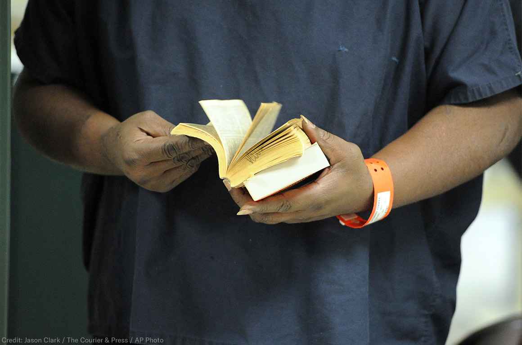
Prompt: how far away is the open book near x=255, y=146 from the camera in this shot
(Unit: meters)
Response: Roughly 0.973 meters.

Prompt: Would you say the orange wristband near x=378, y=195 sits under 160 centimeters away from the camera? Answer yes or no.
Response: Yes.

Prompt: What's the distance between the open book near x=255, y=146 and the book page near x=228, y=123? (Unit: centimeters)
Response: Roughly 7.1 centimeters.

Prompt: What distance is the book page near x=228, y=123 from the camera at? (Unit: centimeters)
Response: Roughly 103.0 centimeters.

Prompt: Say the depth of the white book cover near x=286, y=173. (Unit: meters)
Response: Roughly 0.999 meters.

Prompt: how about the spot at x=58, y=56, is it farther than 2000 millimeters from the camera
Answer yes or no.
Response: No.

